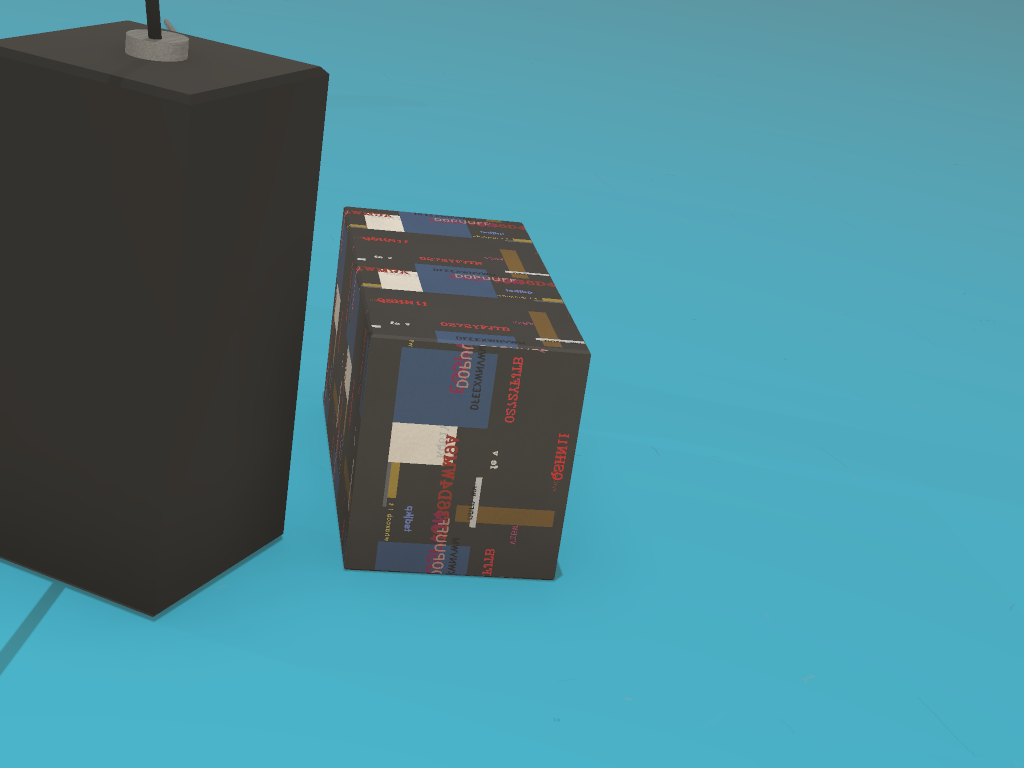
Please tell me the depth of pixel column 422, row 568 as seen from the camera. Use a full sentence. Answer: Along the camera's viewing axis, pixel column 422, row 568 is 53.1 cm out.
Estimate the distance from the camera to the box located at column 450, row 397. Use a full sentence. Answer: The camera sees the box located at column 450, row 397 at a depth of 51.1 cm.
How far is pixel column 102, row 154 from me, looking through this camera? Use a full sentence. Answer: The distance from the camera to pixel column 102, row 154 is 44.8 cm.
